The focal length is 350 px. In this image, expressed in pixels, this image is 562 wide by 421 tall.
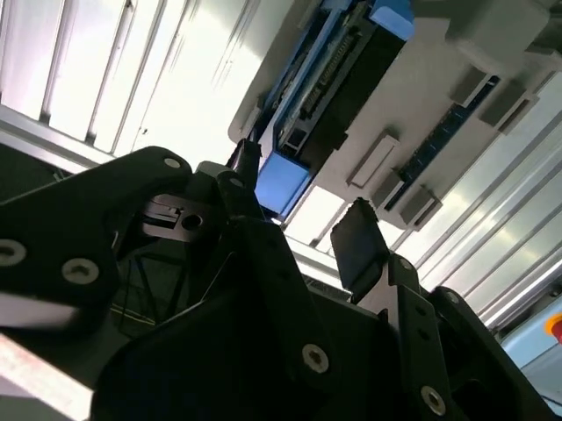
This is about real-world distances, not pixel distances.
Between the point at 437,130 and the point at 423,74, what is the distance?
0.049m

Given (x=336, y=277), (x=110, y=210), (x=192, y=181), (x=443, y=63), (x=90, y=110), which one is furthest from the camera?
(x=336, y=277)

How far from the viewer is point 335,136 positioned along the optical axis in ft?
0.500

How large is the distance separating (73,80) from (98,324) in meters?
0.293

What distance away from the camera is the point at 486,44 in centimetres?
14.3

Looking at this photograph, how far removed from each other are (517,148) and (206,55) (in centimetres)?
29.2

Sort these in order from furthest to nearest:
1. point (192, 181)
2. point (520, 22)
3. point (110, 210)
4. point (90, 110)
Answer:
1. point (90, 110)
2. point (520, 22)
3. point (192, 181)
4. point (110, 210)

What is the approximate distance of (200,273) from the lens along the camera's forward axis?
10.4 cm

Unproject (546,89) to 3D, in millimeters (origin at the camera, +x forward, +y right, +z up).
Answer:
(295, 229, 102)

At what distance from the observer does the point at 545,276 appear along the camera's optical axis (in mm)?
400

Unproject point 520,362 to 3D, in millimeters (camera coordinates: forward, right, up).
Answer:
(425, 297, -190)

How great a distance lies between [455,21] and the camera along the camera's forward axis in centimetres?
15.0

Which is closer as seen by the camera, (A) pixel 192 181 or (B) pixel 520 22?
(A) pixel 192 181

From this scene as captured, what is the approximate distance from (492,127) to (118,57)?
1.058 ft

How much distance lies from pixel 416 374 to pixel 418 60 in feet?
0.874

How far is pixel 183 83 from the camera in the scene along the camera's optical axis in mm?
289

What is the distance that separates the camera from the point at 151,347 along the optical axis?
0.198 ft

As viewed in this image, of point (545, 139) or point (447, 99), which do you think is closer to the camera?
point (447, 99)

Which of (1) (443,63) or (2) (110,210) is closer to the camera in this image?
(2) (110,210)

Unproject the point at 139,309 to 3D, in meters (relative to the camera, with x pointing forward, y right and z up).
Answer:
(1.407, -0.568, -0.407)

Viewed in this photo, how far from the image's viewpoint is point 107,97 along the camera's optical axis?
11.56 inches

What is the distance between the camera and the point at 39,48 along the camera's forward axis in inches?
10.71

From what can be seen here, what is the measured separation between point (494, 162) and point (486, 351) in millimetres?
289
